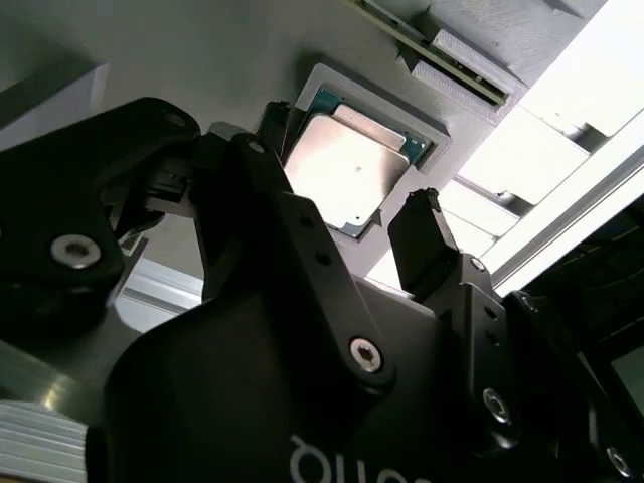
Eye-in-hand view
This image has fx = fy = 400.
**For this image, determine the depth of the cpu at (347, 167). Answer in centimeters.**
15.4 cm, roughly.

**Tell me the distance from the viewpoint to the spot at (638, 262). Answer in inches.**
I'd say 49.5 in.

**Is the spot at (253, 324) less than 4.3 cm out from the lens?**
No.

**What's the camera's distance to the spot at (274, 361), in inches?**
2.7 in, roughly.

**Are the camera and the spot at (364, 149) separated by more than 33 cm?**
No.

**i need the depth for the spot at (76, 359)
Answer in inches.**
2.4 in.

